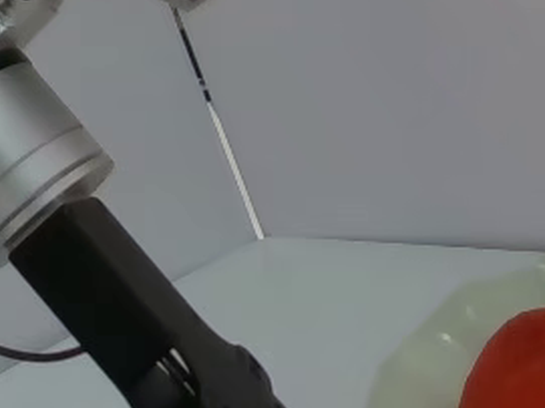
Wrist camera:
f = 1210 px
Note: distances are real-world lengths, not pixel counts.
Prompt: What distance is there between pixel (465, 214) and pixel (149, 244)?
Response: About 288 millimeters.

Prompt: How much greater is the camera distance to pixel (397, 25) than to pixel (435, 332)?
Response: About 230 millimeters.

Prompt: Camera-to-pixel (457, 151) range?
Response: About 780 millimeters.

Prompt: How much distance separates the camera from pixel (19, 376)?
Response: About 877 millimeters.

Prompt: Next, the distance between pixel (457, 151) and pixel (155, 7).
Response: About 306 millimeters.

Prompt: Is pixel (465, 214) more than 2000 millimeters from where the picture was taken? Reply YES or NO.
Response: NO.

